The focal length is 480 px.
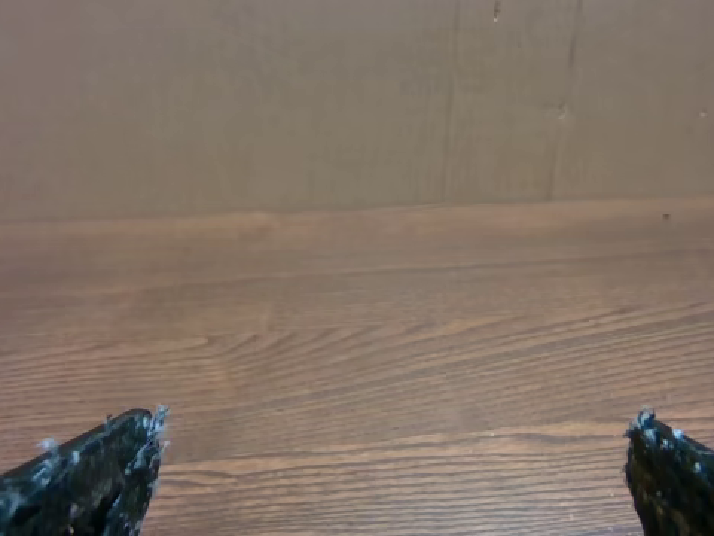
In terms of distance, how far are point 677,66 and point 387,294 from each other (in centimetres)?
47.3

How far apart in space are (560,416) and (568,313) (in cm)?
12.6

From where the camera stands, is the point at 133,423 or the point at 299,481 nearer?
the point at 133,423

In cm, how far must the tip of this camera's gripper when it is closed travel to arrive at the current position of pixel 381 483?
20.1

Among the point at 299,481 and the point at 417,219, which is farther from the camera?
the point at 417,219

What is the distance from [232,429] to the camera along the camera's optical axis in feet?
1.034

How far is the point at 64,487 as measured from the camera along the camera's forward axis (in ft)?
0.241

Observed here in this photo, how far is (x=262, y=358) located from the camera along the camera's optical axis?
37.5 cm

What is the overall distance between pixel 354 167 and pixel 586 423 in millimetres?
404

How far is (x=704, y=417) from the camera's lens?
0.988 ft

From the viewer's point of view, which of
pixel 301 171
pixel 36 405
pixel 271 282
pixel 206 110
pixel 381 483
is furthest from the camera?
pixel 301 171

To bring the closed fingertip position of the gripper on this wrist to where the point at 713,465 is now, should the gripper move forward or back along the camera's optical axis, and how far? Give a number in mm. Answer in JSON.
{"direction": "back", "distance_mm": 26}

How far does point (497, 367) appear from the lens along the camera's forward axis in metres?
0.354

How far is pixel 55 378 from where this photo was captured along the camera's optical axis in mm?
365

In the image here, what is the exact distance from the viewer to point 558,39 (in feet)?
1.779

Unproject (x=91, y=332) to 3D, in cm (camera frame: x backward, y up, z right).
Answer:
(-41.2, -5.3, -21.4)

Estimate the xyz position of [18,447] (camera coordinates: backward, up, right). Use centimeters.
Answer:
(-31.3, -11.0, -20.6)

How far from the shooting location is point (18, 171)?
0.585 metres

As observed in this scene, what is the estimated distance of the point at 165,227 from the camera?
0.588 m

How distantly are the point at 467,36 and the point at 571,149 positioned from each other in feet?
0.654

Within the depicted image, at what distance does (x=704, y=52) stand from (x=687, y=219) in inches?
8.11

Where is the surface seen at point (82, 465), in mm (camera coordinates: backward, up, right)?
(-77, -30, -41)

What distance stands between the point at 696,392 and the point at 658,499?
306 mm

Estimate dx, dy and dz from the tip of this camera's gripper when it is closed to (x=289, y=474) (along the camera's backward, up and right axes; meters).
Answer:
(-0.189, -0.086, -0.046)

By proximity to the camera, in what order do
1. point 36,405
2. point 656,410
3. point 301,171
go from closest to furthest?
1. point 656,410
2. point 36,405
3. point 301,171

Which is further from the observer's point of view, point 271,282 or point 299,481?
point 271,282

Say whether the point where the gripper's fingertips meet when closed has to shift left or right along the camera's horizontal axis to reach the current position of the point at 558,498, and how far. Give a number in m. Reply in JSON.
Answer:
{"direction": "right", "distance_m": 0.105}
